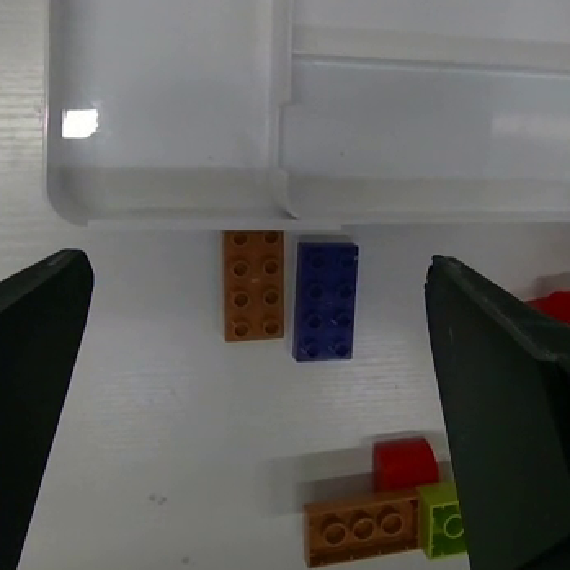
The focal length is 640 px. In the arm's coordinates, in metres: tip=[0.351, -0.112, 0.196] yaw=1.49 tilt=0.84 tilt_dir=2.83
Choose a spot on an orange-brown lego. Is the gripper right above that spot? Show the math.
Orange-brown lego: pixel (252, 253)
Going straight down, the gripper lands at: (178, 203)
Error right in the picture ≈ 0.037 m
Error up in the picture ≈ -0.026 m
Picture right, in the arm's axes = (cos(yaw), sin(yaw)) = (cos(1.49), sin(1.49)) = (0.081, 0.997)
Picture up, in the arm's axes = (-sin(yaw), cos(yaw)) = (-0.997, 0.081)
Move = error right · picture right + error up · picture up = 0.037 · (0.081, 0.997) + (-0.026) · (-0.997, 0.081) = (0.029, 0.035) m
Goal = tip + move = (0.351, -0.112) + (0.029, 0.035) = (0.380, -0.077) m
Length of the move = √(0.029² + 0.035²) = 0.045 m
Lined up (within 0.02 m)? 0.045 ≥ 0.02, so no
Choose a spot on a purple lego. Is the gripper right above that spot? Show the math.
Purple lego: pixel (329, 267)
Going straight down, the gripper lands at: (178, 203)
Error right in the picture ≈ 0.078 m
Error up in the picture ≈ -0.035 m
Picture right, in the arm's axes = (cos(yaw), sin(yaw)) = (cos(1.49), sin(1.49)) = (0.081, 0.997)
Picture up, in the arm's axes = (-sin(yaw), cos(yaw)) = (-0.997, 0.081)
Move = error right · picture right + error up · picture up = 0.078 · (0.081, 0.997) + (-0.035) · (-0.997, 0.081) = (0.041, 0.075) m
Goal = tip + move = (0.351, -0.112) + (0.041, 0.075) = (0.392, -0.037) m
Length of the move = √(0.041² + 0.075²) = 0.085 m
Lined up (within 0.02 m)? 0.085 ≥ 0.02, so no
